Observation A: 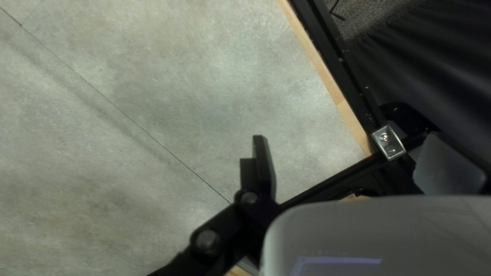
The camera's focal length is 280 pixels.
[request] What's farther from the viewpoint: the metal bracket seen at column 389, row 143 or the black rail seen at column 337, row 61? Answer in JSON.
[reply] {"result": "metal bracket"}
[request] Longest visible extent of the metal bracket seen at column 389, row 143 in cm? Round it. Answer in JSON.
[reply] {"result_cm": 3}
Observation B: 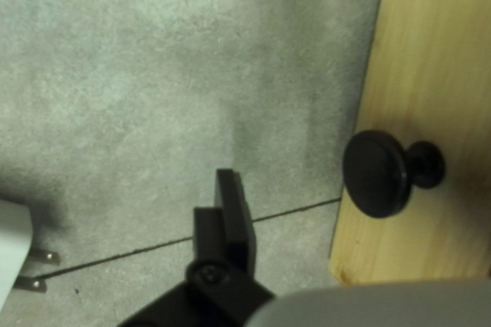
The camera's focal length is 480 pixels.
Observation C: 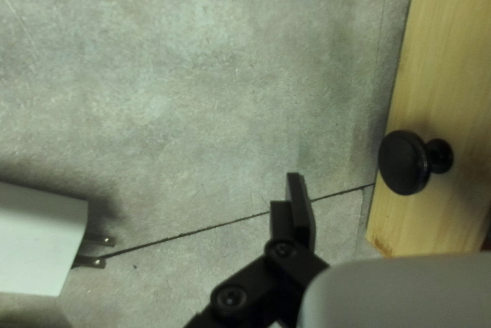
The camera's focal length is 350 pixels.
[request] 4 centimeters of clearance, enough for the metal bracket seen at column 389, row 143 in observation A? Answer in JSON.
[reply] {"result": true}
